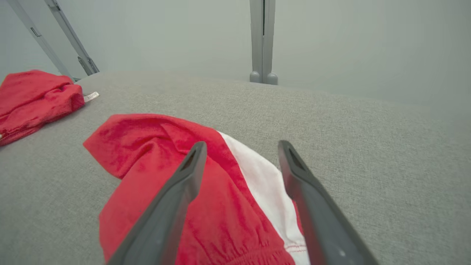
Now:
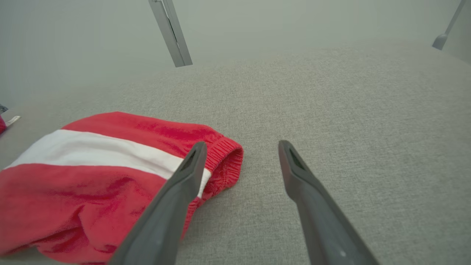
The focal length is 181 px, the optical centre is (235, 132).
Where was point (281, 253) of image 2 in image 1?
out of view
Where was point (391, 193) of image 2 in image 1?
out of view
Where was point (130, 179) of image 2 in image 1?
out of view
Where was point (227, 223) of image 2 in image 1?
out of view
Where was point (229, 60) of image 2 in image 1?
[332, 102]
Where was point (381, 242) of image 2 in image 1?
out of view
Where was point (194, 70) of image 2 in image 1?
[285, 103]
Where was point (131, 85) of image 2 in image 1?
[212, 100]
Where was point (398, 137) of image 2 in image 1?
out of view
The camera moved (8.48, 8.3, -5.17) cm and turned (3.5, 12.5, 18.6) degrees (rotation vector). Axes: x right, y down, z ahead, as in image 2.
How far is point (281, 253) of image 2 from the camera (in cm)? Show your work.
Match in image 1: out of view, so can't triangulate
Depth by eye ≈ 13.2 cm
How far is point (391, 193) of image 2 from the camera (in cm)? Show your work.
Match in image 1: out of view, so can't triangulate
Depth by eye ≈ 14.4 cm
